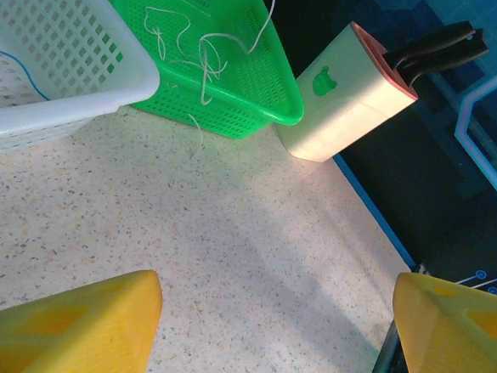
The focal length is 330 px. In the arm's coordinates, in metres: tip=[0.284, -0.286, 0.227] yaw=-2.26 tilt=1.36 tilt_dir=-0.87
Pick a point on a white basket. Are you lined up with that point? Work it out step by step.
White basket: pixel (83, 59)
Where the gripper would land if lowered straight down: below the image
Error right in the image ≈ -0.107 m
Error up in the image ≈ 0.236 m
Image right, in the arm's axes = (cos(yaw), sin(yaw)) = (cos(-2.26), sin(-2.26)) = (-0.636, -0.772)
Image up, in the arm's axes = (-sin(yaw), cos(yaw)) = (0.772, -0.636)
Move = error right * image right + error up * image up = -0.107 * (-0.636, -0.772) + 0.236 * (0.772, -0.636) = (0.250, -0.067) m
Target = tip + move = (0.284, -0.286) + (0.250, -0.067) = (0.534, -0.353) m
Distance to move = sqrt(0.250^2 + (-0.067)^2) = 0.259 m
Lined up (within 0.02 m)? 0.259 >= 0.02, so no
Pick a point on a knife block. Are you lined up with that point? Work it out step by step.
Knife block: pixel (352, 92)
Where the gripper would land if lowered straight down: below the image
Error right in the image ≈ 0.186 m
Error up in the image ≈ 0.386 m
Image right, in the arm's axes = (cos(yaw), sin(yaw)) = (cos(-2.26), sin(-2.26)) = (-0.636, -0.772)
Image up, in the arm's axes = (-sin(yaw), cos(yaw)) = (0.772, -0.636)
Move = error right * image right + error up * image up = 0.186 * (-0.636, -0.772) + 0.386 * (0.772, -0.636) = (0.180, -0.389) m
Target = tip + move = (0.284, -0.286) + (0.180, -0.389) = (0.464, -0.675) m
Distance to move = sqrt(0.180^2 + (-0.389)^2) = 0.429 m
Lined up (within 0.02 m)? 0.429 >= 0.02, so no
